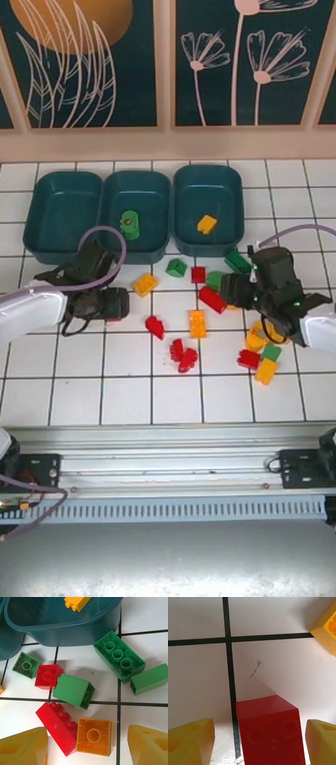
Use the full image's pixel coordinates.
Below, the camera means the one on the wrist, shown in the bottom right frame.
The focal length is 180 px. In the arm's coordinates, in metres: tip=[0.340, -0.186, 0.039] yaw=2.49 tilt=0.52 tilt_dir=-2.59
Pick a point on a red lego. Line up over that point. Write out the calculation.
Red lego: at (269, 733)
Going straight down, the gripper lands at: (259, 727)
Error right in the picture ≈ 0.003 m
Error up in the picture ≈ 0.000 m
Picture right, in the arm's axes = (cos(yaw), sin(yaw)) = (cos(2.49), sin(2.49)) = (-0.795, 0.606)
Picture up, in the arm's axes = (-sin(yaw), cos(yaw)) = (-0.606, -0.795)
Move = error right · picture right + error up · picture up = 0.003 · (-0.795, 0.606) + 0.000 · (-0.606, -0.795) = (-0.002, 0.002) m
Target = tip + move = (0.340, -0.186) + (-0.002, 0.002) = (0.338, -0.184) m
Distance to move = √((-0.002)² + 0.002²) = 0.003 m
Lined up already (within 0.02 m)? 0.003 < 0.02, so yes
